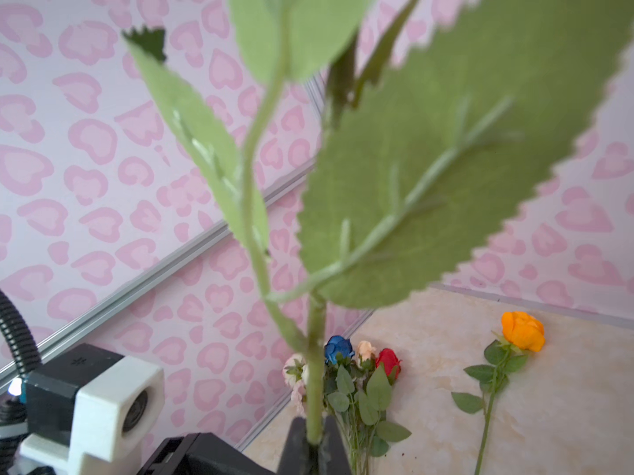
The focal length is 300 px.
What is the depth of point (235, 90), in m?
0.638
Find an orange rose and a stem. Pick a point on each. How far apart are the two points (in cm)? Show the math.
Orange rose: at (523, 329), depth: about 50.0 cm
Stem: at (487, 410), depth: about 46.3 cm
Offset in the image plane: about 13.8 cm
Depth offset = 50.0 - 46.3 = 3.7 cm
Distance = sqrt(offset in the image plane^2 + depth offset^2) = sqrt(13.8^2 + 3.7^2) = 14.3 cm
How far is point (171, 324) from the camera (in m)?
0.627
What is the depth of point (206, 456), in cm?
17.7
